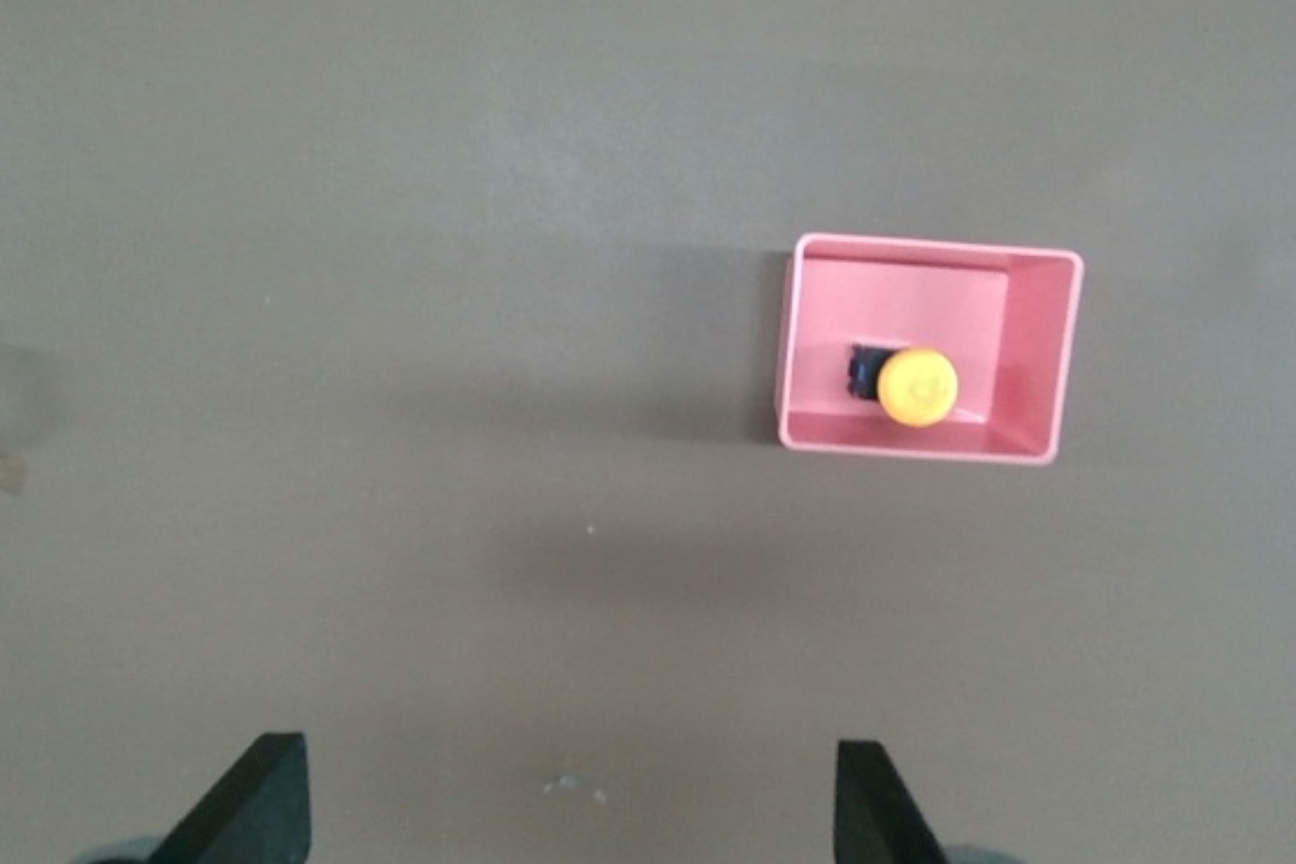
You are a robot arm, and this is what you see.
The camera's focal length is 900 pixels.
Is the yellow button located at (920, 384) too wide for a parallel gripper with a 8.1 cm stroke?
a) Yes
b) No
b
Hey, the place where the pink box located at (997, 305) is: how would the yellow button located at (920, 384) have to move to get there, in the camera's left/right, up/down and forward/back?
a) 6.7 cm to the right, 5.0 cm down, 7.2 cm forward
b) 6.7 cm to the left, 5.0 cm up, 7.2 cm forward
c) 6.7 cm to the left, 5.0 cm down, 7.2 cm forward
d) 6.7 cm to the right, 5.0 cm up, 7.2 cm forward
d
